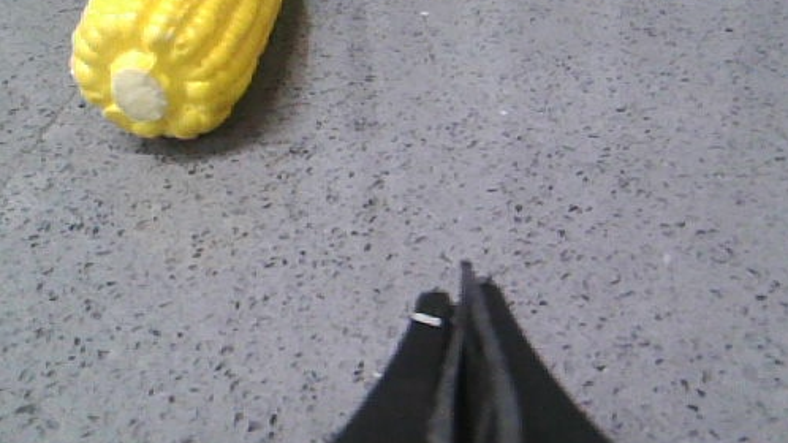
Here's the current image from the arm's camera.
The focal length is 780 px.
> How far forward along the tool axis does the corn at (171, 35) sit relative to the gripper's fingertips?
11.5 centimeters
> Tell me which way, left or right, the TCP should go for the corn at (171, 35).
Left
